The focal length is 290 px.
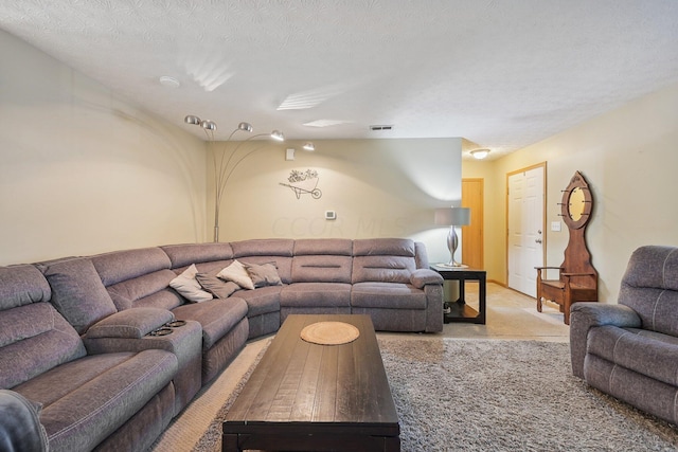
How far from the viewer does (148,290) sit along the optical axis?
245 cm

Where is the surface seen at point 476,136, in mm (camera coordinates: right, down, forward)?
(1932, -1268, 4090)

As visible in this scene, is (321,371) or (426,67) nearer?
(321,371)

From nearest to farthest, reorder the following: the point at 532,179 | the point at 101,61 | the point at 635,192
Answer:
the point at 101,61 < the point at 635,192 < the point at 532,179

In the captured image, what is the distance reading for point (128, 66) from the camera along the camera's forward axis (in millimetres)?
2260

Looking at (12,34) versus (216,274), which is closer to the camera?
(12,34)

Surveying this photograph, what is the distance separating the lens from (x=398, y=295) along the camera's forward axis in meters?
3.09

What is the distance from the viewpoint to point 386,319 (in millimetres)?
3107

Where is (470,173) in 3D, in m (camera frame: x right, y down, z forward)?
(2.59, -1.04, 5.71)

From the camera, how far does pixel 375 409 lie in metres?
1.21

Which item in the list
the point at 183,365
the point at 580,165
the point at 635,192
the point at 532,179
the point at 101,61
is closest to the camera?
the point at 183,365

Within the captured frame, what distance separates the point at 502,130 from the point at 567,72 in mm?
1533

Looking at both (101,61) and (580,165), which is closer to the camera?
(101,61)

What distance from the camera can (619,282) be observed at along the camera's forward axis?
3.12 metres

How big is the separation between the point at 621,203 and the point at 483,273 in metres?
1.57

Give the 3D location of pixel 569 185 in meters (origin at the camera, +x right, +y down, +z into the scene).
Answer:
(2.98, -0.52, 3.75)

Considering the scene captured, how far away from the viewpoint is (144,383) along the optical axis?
1.44 meters

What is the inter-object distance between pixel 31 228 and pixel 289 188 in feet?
9.00

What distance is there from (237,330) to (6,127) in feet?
6.97

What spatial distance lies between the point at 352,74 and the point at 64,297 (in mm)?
2526

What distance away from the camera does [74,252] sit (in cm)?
235

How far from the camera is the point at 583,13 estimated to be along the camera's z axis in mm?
1680

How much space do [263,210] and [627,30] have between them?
399cm
